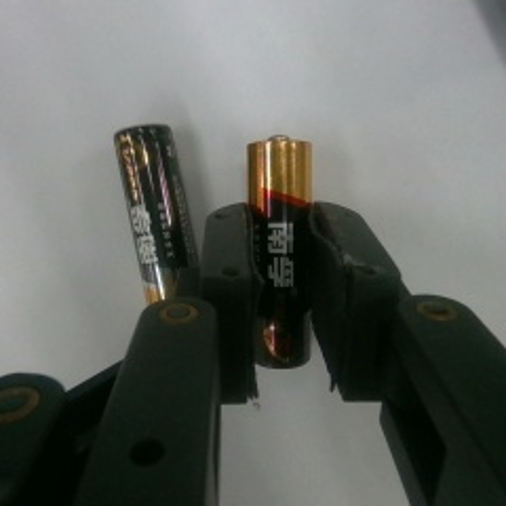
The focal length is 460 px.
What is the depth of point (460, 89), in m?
0.106
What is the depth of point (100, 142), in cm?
11.9
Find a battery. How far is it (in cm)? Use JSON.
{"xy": [146, 144], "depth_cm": 10.5}
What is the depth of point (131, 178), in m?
0.106
